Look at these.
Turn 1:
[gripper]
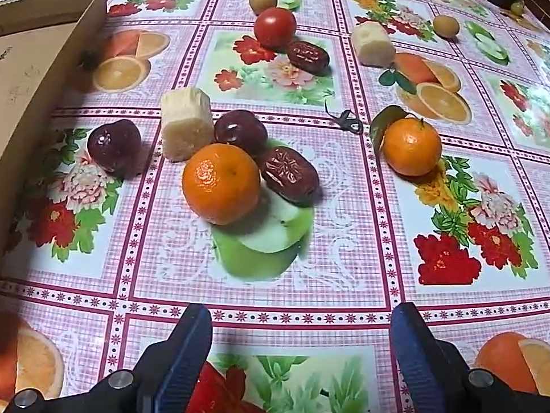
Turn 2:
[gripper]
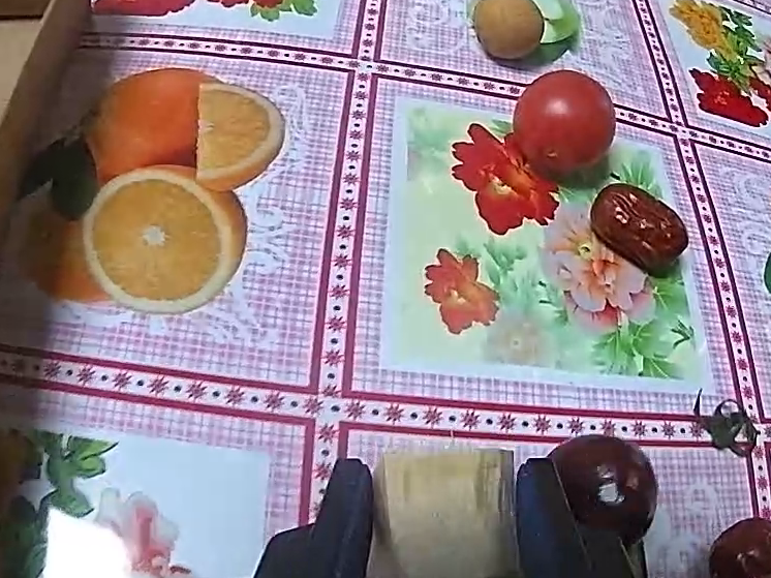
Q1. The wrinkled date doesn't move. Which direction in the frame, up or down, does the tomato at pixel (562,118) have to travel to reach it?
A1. down

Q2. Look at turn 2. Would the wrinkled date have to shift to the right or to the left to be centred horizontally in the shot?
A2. left

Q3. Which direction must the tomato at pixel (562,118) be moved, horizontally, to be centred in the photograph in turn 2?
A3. left

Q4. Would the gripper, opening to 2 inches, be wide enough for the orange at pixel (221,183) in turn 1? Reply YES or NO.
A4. YES

